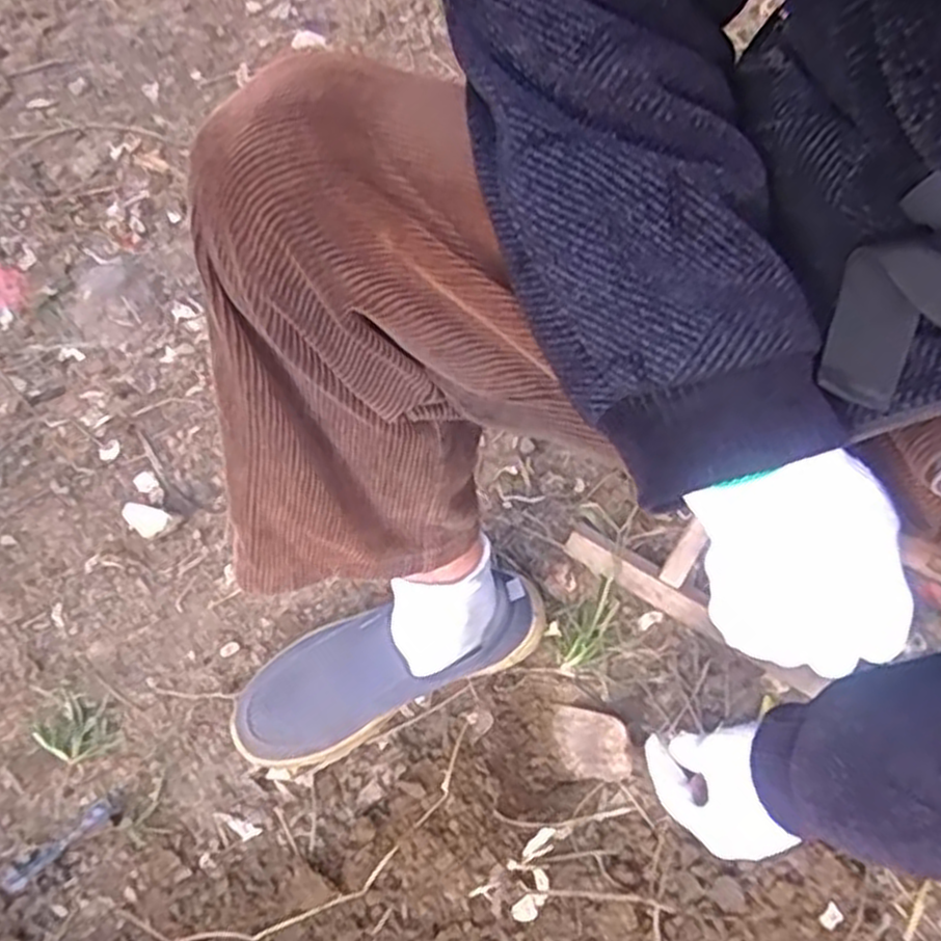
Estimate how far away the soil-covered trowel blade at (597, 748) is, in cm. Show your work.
Edge pixels: (555, 743), (631, 743)
Physical span ≈ 6.7 cm
Span in the image = 631 - 555 = 76 px
Focal length ≈ 830 px
Distance = focal length × physical span / span in the image = 830 × 6.7 / 76 = 73.2 cm
